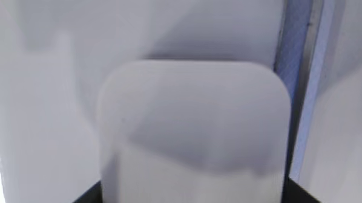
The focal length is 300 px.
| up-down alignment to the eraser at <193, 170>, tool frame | 2.3 centimeters up |
